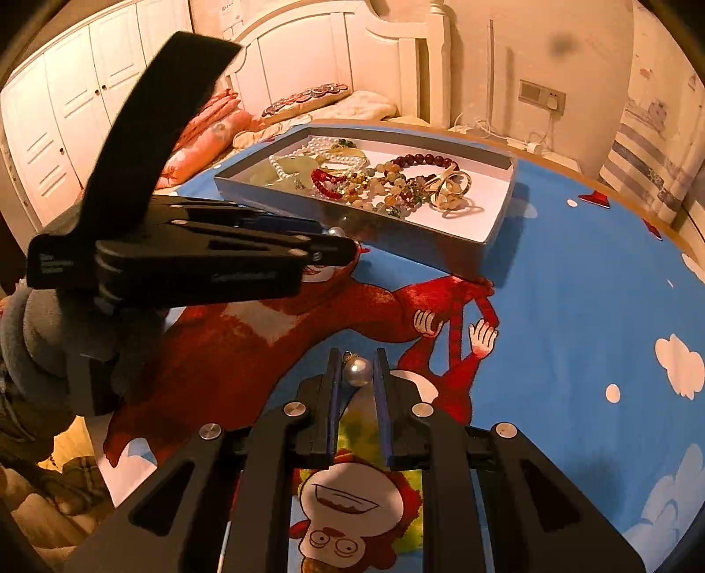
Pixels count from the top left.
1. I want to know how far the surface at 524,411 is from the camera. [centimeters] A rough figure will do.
approximately 11 cm
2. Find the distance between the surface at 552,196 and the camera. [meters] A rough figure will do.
approximately 0.22 m
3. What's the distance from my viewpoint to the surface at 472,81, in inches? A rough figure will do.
approximately 28 in
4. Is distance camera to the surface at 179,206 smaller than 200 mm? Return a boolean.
true
